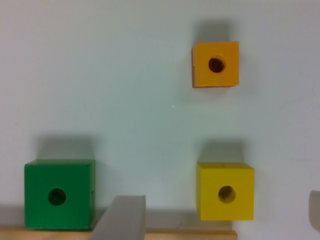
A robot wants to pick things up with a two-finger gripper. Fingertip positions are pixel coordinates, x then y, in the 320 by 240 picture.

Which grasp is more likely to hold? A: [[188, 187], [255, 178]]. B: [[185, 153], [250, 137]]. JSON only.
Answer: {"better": "A", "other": "slips"}

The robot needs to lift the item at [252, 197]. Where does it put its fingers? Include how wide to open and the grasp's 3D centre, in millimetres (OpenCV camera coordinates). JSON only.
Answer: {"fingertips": [[186, 187], [257, 188]], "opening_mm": 72, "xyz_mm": [62, 70, 313]}

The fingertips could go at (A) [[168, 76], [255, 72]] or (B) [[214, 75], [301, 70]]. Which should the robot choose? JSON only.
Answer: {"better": "A", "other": "finger_hits_object"}

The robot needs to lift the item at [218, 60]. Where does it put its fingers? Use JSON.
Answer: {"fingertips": [[181, 67], [243, 66]]}

